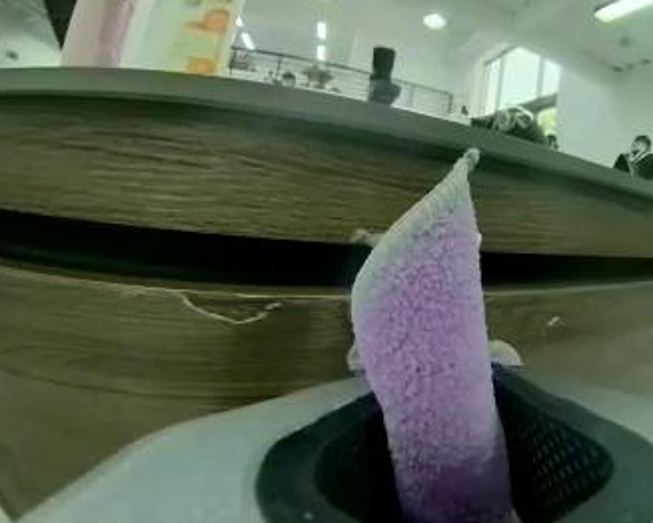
How far does the surface at <262, 398> lie from the point of view of this shot? Report lengths in cm.
17.5cm
What distance separates the surface at <574, 300> from the camera? Report lengths in cm.
17.6cm
Could you work out the distance between the surface at <262, 398> and the surface at <574, 300>? Report lengths in cm.
22.2cm
